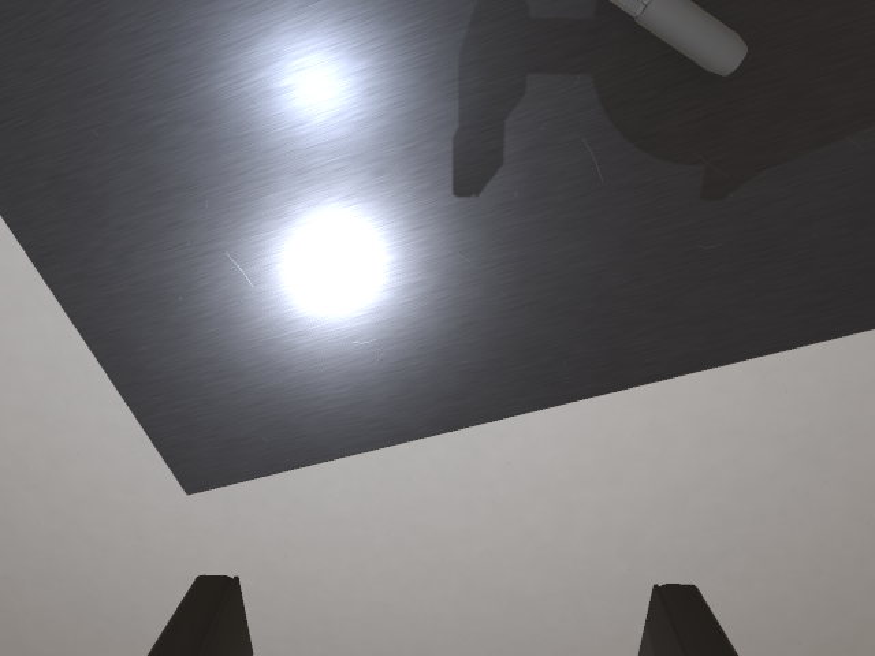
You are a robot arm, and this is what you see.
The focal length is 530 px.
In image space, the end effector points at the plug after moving up.
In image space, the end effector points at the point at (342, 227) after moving up.
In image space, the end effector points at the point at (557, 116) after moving up.
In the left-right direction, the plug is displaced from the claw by 8.7 cm to the right.
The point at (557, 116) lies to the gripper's right.
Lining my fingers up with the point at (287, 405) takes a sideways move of 8.5 cm to the left.
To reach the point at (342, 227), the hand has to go left.
